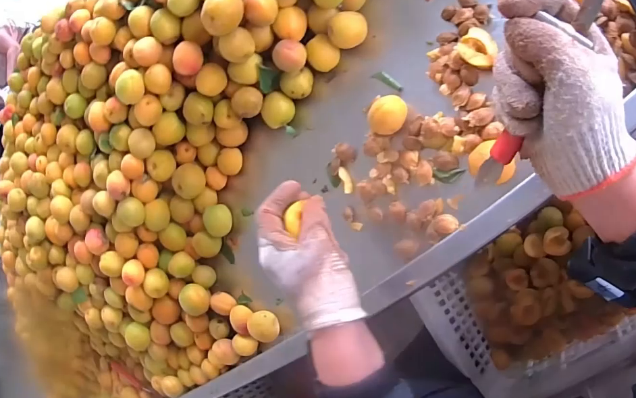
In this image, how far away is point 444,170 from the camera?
0.425 m

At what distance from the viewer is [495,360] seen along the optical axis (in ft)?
2.042

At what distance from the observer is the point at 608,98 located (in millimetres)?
182

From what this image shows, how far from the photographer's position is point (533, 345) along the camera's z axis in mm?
585

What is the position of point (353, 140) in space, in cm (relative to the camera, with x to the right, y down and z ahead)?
(4.6, -7.6, 53.4)

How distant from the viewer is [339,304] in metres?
0.326

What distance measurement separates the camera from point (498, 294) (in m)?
0.659

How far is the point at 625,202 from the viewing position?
19.6cm

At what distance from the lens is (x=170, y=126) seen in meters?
0.546

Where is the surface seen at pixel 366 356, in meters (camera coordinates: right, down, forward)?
(0.036, 0.136, 0.337)

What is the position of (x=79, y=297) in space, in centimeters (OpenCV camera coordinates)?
(-46.4, 20.1, 68.9)

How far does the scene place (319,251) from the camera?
0.328 m
